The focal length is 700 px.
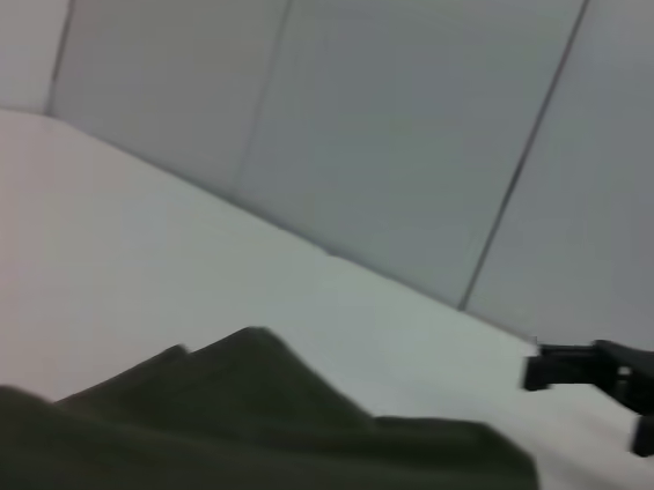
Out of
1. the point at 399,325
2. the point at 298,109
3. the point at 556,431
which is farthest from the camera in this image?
the point at 298,109

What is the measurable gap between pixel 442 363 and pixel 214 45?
587 mm

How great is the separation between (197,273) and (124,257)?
7.0 centimetres

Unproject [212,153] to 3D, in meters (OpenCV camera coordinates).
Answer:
(-0.168, -0.135, 1.032)

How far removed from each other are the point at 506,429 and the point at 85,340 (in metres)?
0.33

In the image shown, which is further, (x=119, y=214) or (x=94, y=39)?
(x=94, y=39)

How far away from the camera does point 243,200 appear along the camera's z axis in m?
1.02

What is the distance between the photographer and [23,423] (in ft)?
1.16

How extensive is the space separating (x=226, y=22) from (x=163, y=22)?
0.362 feet

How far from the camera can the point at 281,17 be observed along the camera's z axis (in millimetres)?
957

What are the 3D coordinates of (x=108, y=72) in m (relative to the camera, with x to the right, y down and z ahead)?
(-0.341, -0.270, 1.100)

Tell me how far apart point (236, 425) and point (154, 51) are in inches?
30.55

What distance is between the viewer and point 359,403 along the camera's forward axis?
0.52 m

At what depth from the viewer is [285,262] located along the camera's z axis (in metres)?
0.82

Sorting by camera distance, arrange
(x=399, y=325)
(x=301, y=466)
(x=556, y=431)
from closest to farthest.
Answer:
(x=301, y=466)
(x=556, y=431)
(x=399, y=325)

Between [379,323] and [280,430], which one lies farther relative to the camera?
[379,323]

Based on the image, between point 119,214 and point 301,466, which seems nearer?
point 301,466

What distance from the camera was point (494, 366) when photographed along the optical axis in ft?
2.34

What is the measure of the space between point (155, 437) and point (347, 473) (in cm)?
11.3

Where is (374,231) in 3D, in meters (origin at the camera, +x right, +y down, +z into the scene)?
(0.062, -0.018, 0.928)

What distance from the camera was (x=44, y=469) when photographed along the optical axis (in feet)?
1.08

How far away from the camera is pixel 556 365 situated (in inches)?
19.81

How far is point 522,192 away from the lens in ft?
2.75
